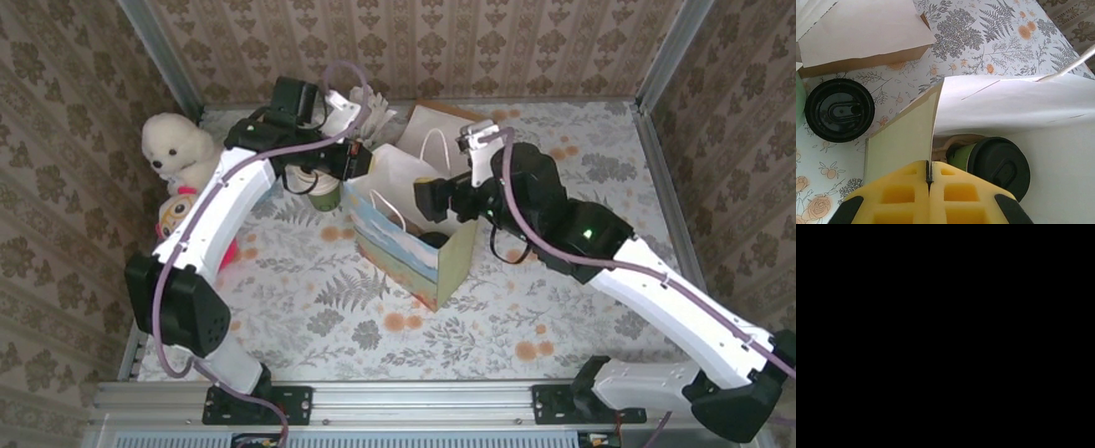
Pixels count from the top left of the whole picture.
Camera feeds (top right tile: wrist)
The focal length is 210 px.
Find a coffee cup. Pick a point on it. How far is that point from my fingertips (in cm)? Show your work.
Where the fingertips would meet: at (928, 171), depth ≈ 9.4 cm
Coffee cup: at (1001, 166), depth ≈ 25.4 cm
Ahead = object depth - fingertip depth = 25.4 - 9.4 = 16.0 cm
Right of the fingertips ≈ 9.1 cm
Down from the fingertips ≈ 5.3 cm
Total distance = sqrt(ahead^2 + right^2 + down^2) = sqrt(16.0^2 + 9.1^2 + 5.3^2) = 19.2 cm
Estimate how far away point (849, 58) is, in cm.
28.7
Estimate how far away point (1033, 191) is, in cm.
25.9
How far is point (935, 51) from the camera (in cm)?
41.9
